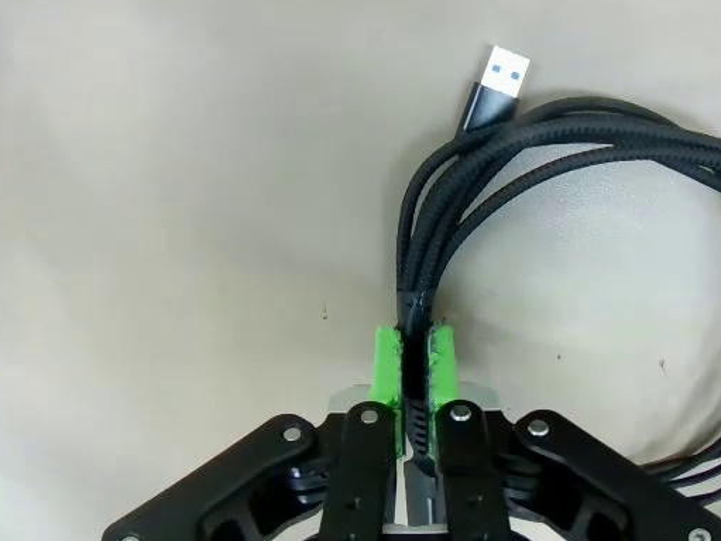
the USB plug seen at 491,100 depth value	14.9 centimeters.
